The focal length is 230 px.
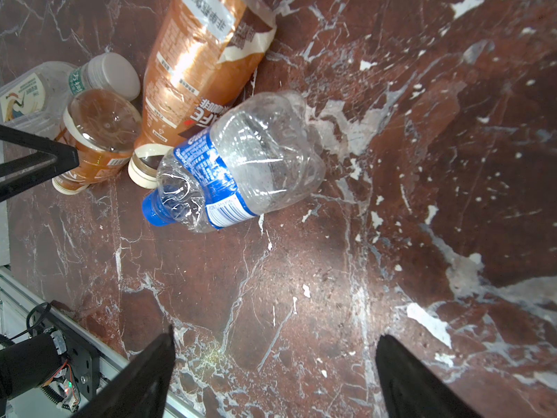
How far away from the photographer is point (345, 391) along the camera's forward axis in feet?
0.53

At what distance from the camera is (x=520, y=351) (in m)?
0.12

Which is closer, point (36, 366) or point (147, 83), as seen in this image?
point (147, 83)

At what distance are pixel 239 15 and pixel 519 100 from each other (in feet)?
0.46

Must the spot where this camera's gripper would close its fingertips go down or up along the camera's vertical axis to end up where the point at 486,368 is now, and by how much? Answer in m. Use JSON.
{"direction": "down", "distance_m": 0.027}

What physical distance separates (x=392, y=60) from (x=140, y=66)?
238mm

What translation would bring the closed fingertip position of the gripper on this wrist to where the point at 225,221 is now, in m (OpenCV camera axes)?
(-0.033, -0.043, 0.065)

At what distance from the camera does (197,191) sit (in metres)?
0.16

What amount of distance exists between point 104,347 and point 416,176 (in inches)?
15.84

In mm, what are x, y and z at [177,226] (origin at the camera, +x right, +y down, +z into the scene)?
(-100, 16, 228)

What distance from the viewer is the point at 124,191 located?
26.5 centimetres

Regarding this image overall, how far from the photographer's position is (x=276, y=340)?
18.4 cm

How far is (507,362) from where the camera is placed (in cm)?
12.2

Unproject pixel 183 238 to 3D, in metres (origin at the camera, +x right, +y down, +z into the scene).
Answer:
(-0.091, 0.026, 0.224)

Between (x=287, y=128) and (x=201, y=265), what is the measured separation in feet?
0.49

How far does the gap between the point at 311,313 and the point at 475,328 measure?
0.09 meters

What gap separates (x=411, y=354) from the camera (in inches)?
3.15

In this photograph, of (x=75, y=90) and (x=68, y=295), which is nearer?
(x=75, y=90)

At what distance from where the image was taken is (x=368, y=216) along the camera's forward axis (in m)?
0.15

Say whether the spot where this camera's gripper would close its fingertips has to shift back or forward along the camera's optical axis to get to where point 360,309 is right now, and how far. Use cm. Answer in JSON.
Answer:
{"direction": "forward", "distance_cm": 6.0}

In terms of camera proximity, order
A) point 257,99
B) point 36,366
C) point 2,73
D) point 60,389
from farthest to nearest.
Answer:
point 2,73, point 60,389, point 36,366, point 257,99

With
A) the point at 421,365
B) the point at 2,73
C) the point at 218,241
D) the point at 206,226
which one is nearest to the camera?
the point at 421,365

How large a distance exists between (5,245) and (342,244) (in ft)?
2.41

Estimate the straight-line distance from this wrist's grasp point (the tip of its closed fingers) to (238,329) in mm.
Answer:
120

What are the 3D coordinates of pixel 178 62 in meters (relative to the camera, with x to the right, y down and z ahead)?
(-0.059, -0.080, 0.137)

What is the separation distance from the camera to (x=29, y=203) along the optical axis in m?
0.40
